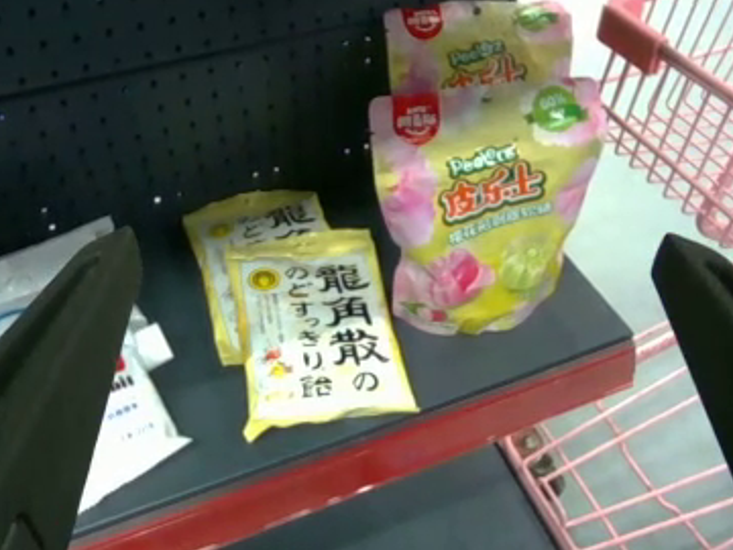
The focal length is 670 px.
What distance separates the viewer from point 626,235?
144.4 cm

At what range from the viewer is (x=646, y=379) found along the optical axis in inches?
45.12

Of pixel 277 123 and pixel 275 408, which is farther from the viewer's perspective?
pixel 277 123

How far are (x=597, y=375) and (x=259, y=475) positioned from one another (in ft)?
0.97

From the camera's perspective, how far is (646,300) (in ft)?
4.38

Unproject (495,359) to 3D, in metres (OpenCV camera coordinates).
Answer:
(0.107, 0.071, 0.558)

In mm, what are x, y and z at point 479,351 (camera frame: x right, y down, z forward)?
(94, 65, 562)

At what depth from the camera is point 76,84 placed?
0.54 meters

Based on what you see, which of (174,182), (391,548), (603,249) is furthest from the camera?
(603,249)

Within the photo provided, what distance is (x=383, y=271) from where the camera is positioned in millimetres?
613

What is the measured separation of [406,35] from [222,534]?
16.99 inches

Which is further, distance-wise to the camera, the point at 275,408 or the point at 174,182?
the point at 174,182

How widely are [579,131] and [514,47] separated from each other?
0.482 feet

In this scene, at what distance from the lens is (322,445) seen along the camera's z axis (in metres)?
0.50

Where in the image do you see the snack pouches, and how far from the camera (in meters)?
[485,212], 0.510 meters

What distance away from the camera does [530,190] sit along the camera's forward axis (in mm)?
506

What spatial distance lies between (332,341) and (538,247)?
180 mm

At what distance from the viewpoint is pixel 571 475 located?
1014 mm
